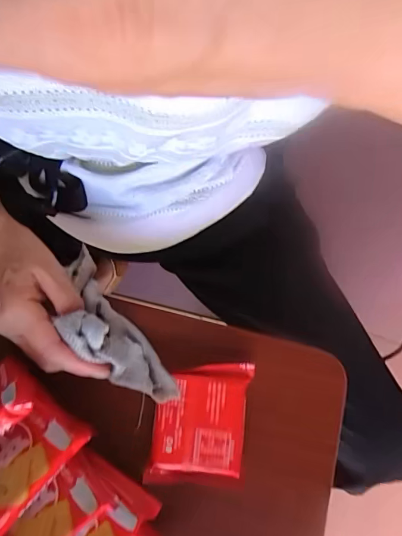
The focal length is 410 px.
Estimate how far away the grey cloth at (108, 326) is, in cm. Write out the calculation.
Edge pixels: (69, 265), (163, 403)
Real span ≈ 13.1 cm
Apparent span = √((163 - 69)² + (403 - 265)²) = 167 px
Depth = focal length × real span / apparent span = 410 × 13.1 / 167 = 32.2 cm
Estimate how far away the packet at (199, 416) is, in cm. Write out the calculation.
Edge pixels: (202, 365), (202, 477)
Real span ≈ 9.0 cm
Apparent span = 477 - 365 = 112 px
Depth = focal length × real span / apparent span = 410 × 9.0 / 112 = 32.9 cm
